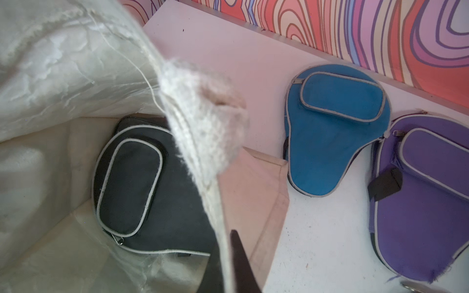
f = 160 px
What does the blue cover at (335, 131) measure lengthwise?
26.0 centimeters.
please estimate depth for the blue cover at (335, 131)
32.8 centimeters.
